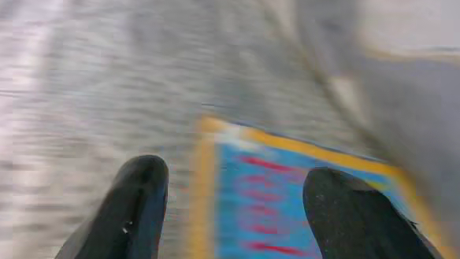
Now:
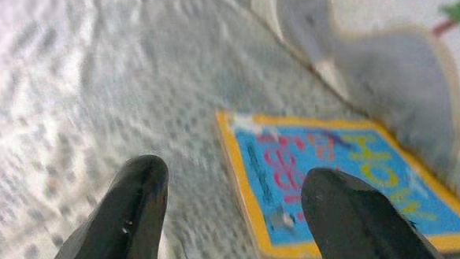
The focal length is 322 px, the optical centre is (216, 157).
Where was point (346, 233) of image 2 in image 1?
on the gripper
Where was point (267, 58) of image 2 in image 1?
[275, 64]
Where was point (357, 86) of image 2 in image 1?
[383, 118]
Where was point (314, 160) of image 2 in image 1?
hidden
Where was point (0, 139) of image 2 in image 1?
out of view
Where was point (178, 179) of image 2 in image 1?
hidden
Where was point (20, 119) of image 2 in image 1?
out of view
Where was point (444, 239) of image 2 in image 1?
out of view
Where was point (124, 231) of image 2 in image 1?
on the gripper
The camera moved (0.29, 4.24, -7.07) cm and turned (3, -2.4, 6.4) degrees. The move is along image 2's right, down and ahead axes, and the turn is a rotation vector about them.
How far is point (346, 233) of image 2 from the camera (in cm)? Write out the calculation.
Same point in image 1: it moves with the camera, so can't triangulate
Depth by eye: about 7.6 cm
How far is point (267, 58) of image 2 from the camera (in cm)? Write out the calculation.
Same point in image 1: (275, 64)
Lens distortion: small
With the camera's turn undone = (275, 64) rotated by (-3, 2.4, -6.4) degrees = (278, 75)
Disparity in y = 75 - 58 = 17 px
Pixels from centre = 75 - 157 = -82 px
Depth = (focal length * move down - pixels from centre * move ahead) / disparity = (322 * 4.24 - (-82) * (-7.07)) / 17 = (1365.28 - 579.74) / 17 = 785.54 / 17 = 46.2 cm
